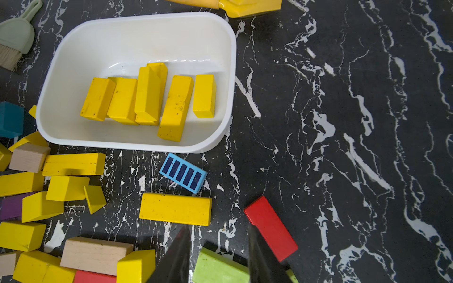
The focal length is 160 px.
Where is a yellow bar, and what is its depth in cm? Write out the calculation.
Pixel: (183, 209)
Opposite edges: (140, 206), (210, 212)
Span in the image = sqrt((210 - 140)^2 + (212 - 206)^2) = 70 px
Actual span: about 9.1 cm
Distance from the camera = focal length * actual span / span in the image = 160 * 9.1 / 70 = 20.8 cm
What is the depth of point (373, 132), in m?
0.198
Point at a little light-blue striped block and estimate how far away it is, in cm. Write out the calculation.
Pixel: (178, 170)
Opposite edges: (164, 162), (202, 184)
Span in the image = sqrt((202 - 164)^2 + (184 - 162)^2) = 44 px
Actual span: about 5.9 cm
Distance from the camera = focal length * actual span / span in the image = 160 * 5.9 / 44 = 21.5 cm
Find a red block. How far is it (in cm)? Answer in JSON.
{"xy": [260, 212], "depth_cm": 18.2}
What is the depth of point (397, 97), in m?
0.203
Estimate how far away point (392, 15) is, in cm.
22.7
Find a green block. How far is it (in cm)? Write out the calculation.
Pixel: (217, 269)
Opposite edges: (196, 265), (242, 265)
Span in the image = 242 - 196 = 46 px
Actual span: about 5.2 cm
Distance from the camera = focal length * actual span / span in the image = 160 * 5.2 / 46 = 18.1 cm
